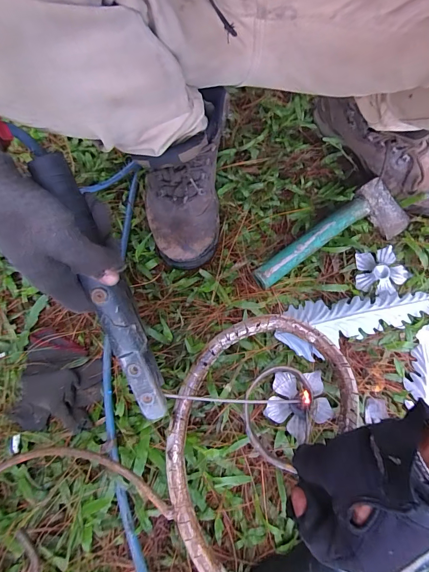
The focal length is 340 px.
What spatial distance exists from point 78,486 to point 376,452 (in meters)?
0.359

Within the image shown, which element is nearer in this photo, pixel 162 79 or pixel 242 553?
pixel 162 79

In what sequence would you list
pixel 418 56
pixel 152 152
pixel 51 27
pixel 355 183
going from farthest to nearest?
pixel 355 183, pixel 152 152, pixel 418 56, pixel 51 27

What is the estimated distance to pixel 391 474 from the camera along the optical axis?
0.215 metres

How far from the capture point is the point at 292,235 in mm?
526

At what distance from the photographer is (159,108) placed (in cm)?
31.6

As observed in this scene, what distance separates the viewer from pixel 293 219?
20.89 inches

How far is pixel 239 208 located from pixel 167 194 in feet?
0.393

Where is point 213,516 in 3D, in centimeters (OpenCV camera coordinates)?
(-0.1, 27.4, 40.6)

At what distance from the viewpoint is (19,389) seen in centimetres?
46.4

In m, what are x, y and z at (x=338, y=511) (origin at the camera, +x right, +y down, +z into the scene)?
(0.087, 0.159, 0.237)

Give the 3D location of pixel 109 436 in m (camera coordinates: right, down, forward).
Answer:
(-0.127, 0.183, 0.418)

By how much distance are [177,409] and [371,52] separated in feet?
1.310

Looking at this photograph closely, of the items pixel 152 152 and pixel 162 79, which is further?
pixel 152 152

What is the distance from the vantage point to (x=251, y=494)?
0.413 m

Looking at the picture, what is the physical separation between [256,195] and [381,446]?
41.0 centimetres

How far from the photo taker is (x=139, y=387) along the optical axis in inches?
13.95

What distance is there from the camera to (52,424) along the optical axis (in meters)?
0.447

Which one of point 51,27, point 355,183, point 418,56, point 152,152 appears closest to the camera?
point 51,27

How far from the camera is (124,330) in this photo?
0.342 meters

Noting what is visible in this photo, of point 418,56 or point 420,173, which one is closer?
point 418,56

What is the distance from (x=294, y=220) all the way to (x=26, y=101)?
40.0 centimetres

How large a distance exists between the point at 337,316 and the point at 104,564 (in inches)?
16.04
